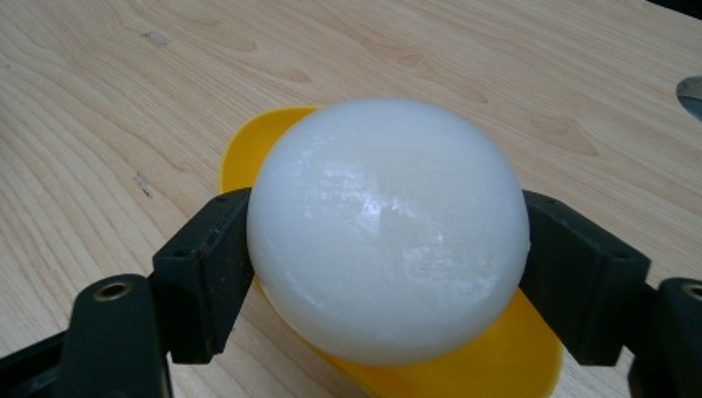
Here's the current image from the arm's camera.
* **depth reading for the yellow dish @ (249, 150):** 13.1 cm.
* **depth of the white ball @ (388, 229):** 7.1 cm.
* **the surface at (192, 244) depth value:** 6.9 cm.
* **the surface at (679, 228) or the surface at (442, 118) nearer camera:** The surface at (442, 118).
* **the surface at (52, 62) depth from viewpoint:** 23.9 cm.
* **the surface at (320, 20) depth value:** 26.2 cm.
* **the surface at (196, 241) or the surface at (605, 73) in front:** The surface at (196, 241).
